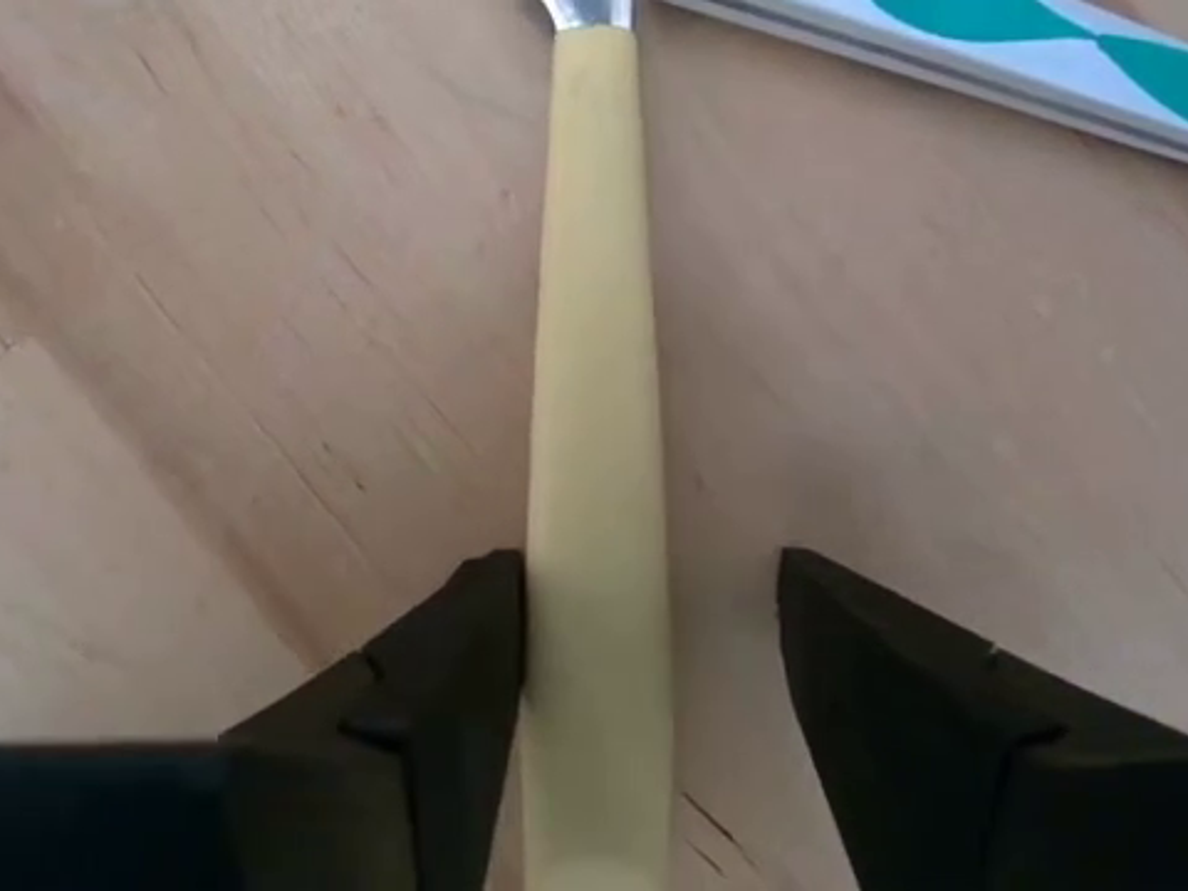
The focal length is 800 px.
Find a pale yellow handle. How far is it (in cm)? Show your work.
Location: (595, 647)
Edges: (530, 445), (662, 445)
Size in the image = 662 − 530 = 132 px
Actual size ≈ 1.6 cm
Depth = focal length × actual size / size in the image = 800 × 1.6 / 132 = 9.7 cm
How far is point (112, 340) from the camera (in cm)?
10.7
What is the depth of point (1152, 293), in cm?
10.1
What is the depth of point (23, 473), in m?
0.109
